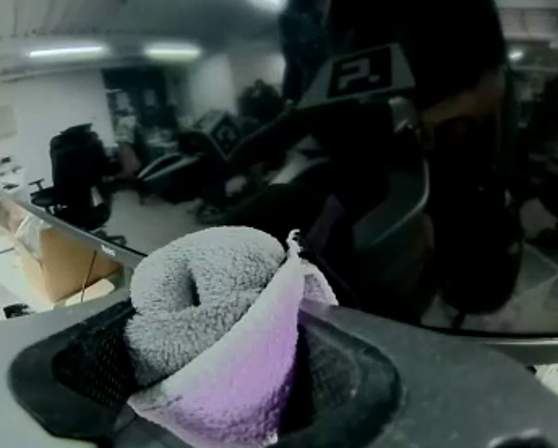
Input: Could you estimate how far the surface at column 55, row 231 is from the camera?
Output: Around 58.8 cm.
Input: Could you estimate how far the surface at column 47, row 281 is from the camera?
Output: Around 56.5 cm.
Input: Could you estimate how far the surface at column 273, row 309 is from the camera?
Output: Around 7.5 cm.
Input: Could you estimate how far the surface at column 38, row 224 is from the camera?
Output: Around 53.4 cm.
